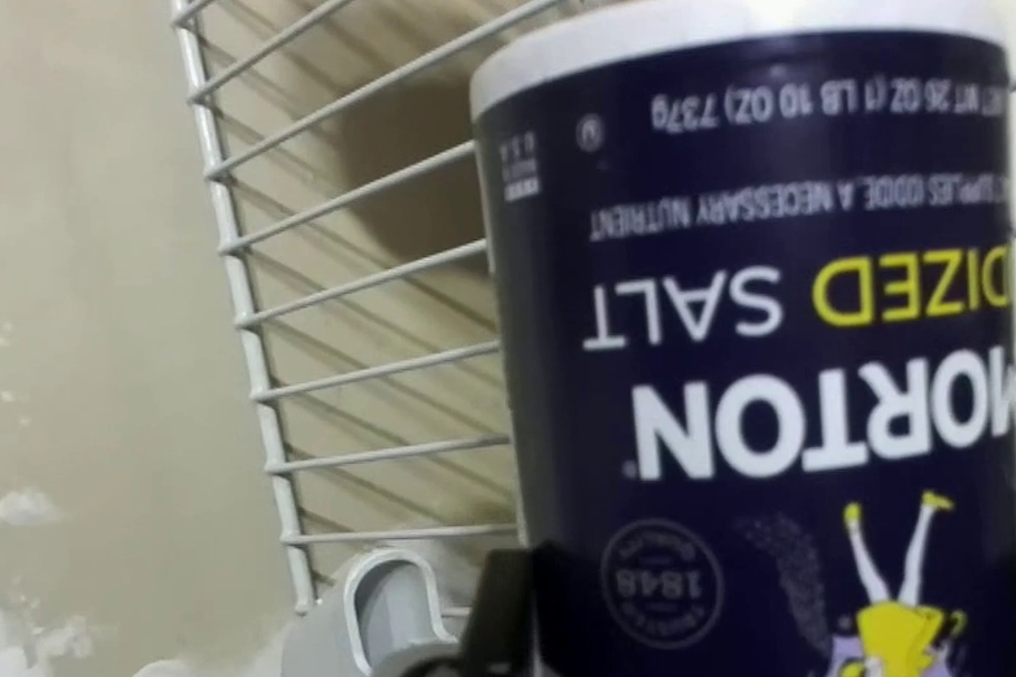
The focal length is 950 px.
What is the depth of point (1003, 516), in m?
0.14
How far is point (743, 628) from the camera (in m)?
0.13
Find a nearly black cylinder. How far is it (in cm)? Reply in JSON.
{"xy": [745, 138], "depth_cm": 11.9}
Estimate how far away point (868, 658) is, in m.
0.13
